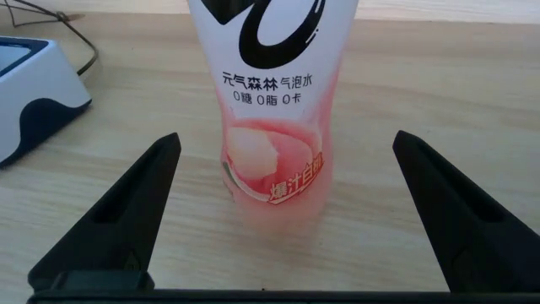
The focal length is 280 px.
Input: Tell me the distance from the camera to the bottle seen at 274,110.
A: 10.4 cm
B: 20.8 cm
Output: A
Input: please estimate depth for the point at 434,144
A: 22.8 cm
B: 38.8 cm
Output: A
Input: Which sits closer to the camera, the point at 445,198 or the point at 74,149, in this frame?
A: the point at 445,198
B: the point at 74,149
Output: A
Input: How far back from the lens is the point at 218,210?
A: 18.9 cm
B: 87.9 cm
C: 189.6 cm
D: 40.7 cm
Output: A
